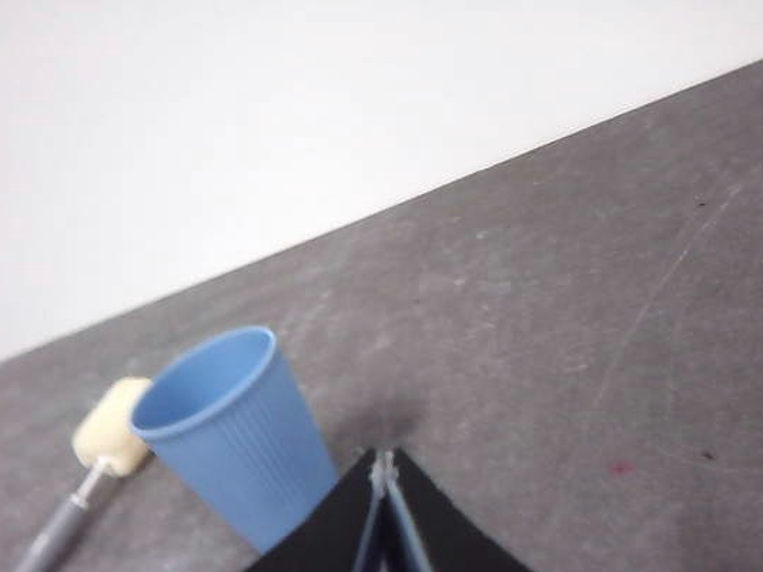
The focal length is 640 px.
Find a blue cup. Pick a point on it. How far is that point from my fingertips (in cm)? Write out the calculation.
Where the fingertips would meet: at (384, 464), depth ~ 13.4 cm
Blue cup: at (226, 417), depth ~ 28.4 cm
Forward = object depth - fingertip depth = 28.4 - 13.4 = 15.0 cm
Right of the fingertips ~ -7.0 cm
Down from the fingertips ~ 0.8 cm
Distance = sqrt(forward**2 + right**2 + down**2) = sqrt(15.0**2 + (-7.0)**2 + 0.8**2) = 16.6 cm
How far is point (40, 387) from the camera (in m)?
0.80
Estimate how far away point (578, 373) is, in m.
0.36
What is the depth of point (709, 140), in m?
0.54
